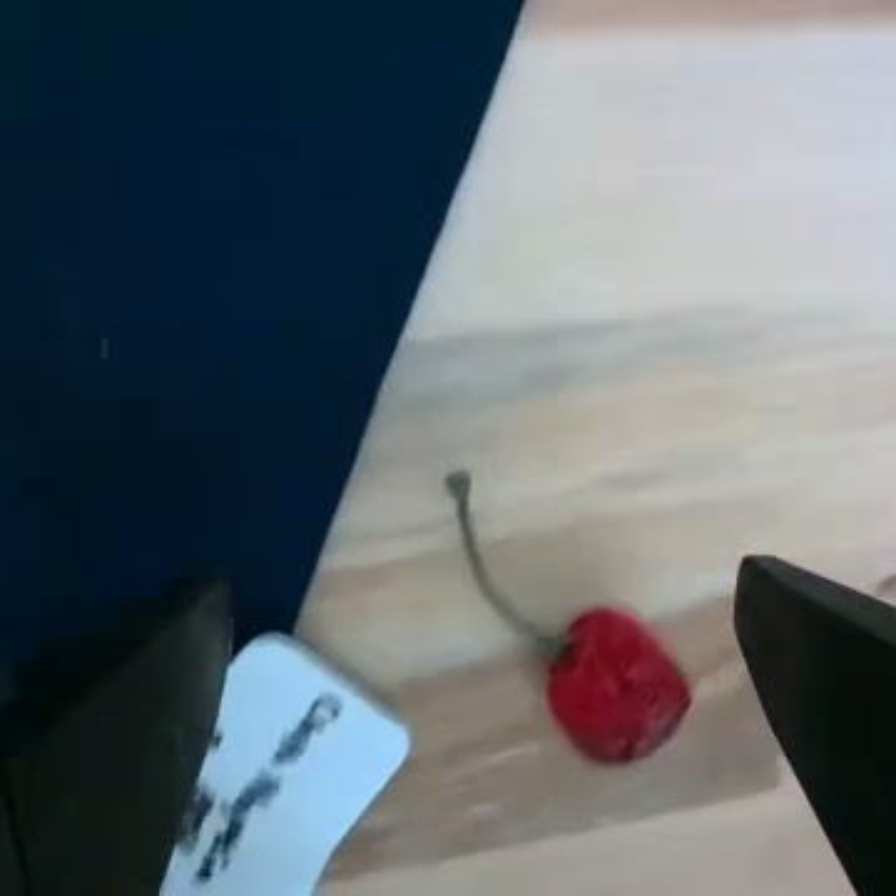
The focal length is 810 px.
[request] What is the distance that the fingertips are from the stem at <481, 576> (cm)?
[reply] Around 2.3 cm
